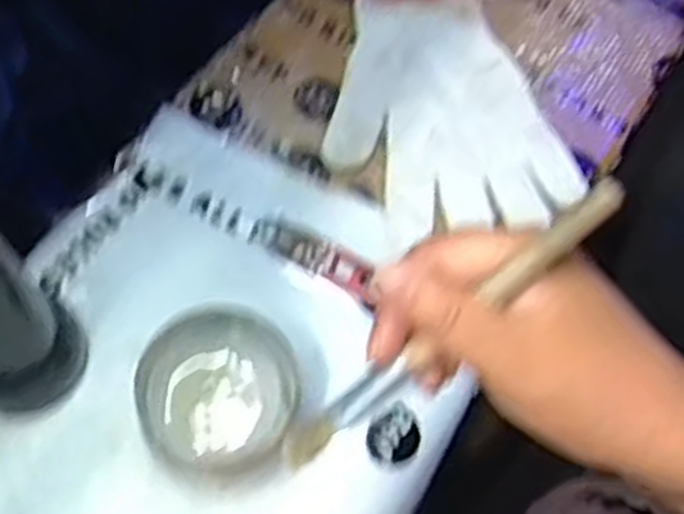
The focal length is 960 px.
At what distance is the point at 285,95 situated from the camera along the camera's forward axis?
617 millimetres

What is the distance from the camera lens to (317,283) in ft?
1.816

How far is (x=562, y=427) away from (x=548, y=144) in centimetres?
31.6

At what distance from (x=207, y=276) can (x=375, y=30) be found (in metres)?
0.211

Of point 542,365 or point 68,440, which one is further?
point 68,440

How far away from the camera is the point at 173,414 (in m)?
0.482

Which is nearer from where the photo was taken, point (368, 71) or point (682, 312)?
point (368, 71)

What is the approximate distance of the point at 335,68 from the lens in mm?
626

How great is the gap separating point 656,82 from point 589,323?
1.225 feet

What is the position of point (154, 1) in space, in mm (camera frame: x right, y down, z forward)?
(-138, -187, 698)

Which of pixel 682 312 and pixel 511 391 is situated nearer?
pixel 511 391

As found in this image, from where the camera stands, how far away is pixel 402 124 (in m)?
0.609

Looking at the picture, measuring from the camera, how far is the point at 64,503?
0.487 meters

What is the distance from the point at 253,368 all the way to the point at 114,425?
0.277ft

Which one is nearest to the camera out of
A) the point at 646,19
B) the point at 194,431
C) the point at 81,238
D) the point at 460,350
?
the point at 460,350

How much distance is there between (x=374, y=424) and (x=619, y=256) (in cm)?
39.9

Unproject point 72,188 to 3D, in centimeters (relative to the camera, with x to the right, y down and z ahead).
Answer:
(-19.5, -5.0, 68.6)

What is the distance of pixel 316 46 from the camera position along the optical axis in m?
0.636

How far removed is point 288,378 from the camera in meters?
0.480

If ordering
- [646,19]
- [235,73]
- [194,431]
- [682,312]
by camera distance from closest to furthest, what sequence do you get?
[194,431]
[235,73]
[646,19]
[682,312]

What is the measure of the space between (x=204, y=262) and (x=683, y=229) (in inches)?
16.48

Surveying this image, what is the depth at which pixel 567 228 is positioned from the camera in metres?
0.328

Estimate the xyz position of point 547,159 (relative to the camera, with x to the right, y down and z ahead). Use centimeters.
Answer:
(13.0, -6.1, 61.0)
